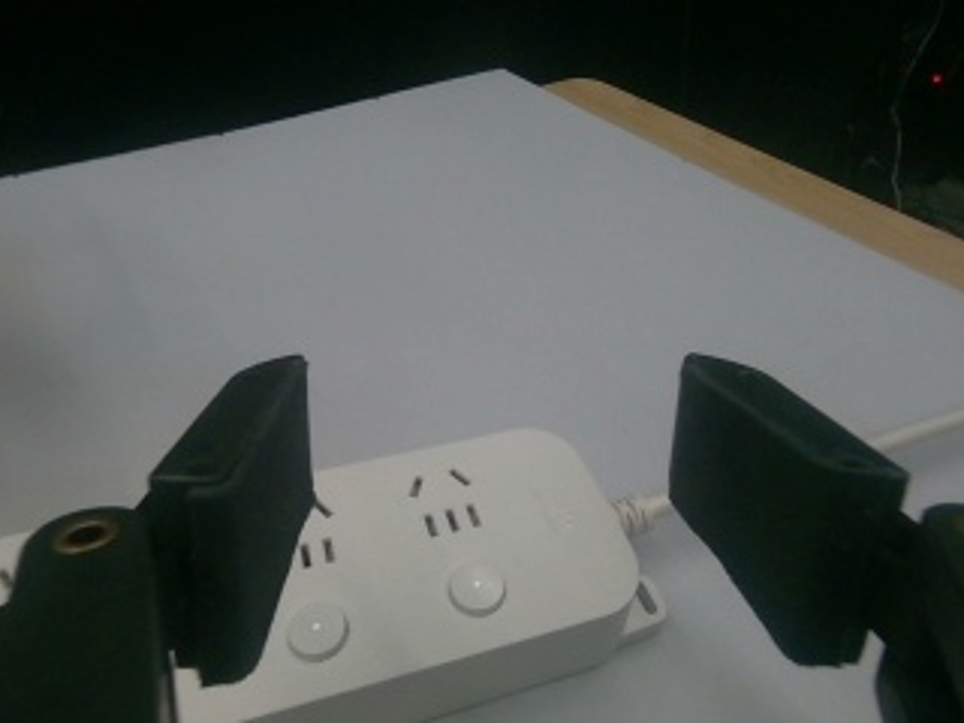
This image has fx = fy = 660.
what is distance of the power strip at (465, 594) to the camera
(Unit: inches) Maybe 6.7 inches.
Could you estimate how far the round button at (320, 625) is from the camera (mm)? Roughly 163 millimetres.
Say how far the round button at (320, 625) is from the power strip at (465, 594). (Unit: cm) Estimated: 3.7 centimetres.
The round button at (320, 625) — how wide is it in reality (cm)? It measures about 1.5 centimetres.
